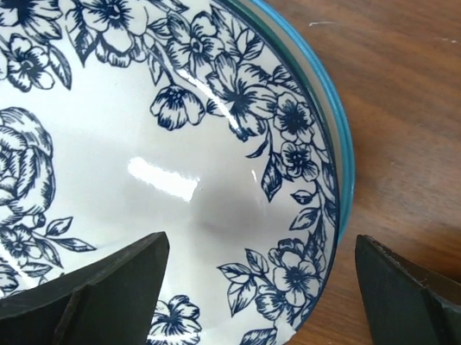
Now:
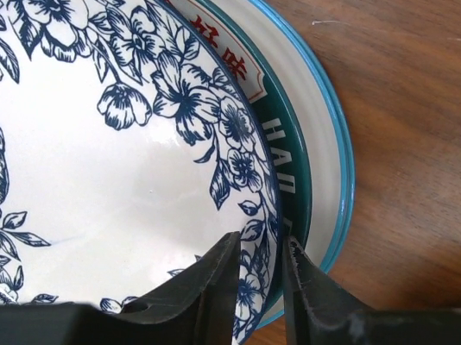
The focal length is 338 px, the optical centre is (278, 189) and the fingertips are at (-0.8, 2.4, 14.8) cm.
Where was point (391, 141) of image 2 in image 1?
[385, 133]
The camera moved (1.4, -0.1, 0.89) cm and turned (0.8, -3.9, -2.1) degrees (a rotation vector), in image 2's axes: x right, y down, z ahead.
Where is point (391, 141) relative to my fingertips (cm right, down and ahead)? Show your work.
Match in image 1: (385, 133)
Lens distortion: small
Corrected for the turn = (385, 133) rotated by (-0.8, 3.9, 2.1) degrees = (413, 141)
Disparity in x = 413 - 391 = 22 px
Pixels from centre = 413 - 278 = 135 px
Depth = (focal length × move right - pixels from centre × move ahead) / disparity = (338 × 1.4 - 135 × 0.89) / 22 = (473.2 - 120.15) / 22 = 353.05 / 22 = 16.0 cm
Right of the camera = (x - centre x) × depth / focal length = (391 - 278) × 16.0 / 338 = 5.3 cm
Down from the camera = (y - centre y) × depth / focal length = (141 - 189) × 16.0 / 338 = -2.3 cm
From the fingertips = (right, down, depth) - fingertips = (5.3, -2.3, 16.0) - (-0.8, 2.4, 14.8) = (6.1, -4.7, 1.2) cm
If I closed now, would that point be between the fingertips? no
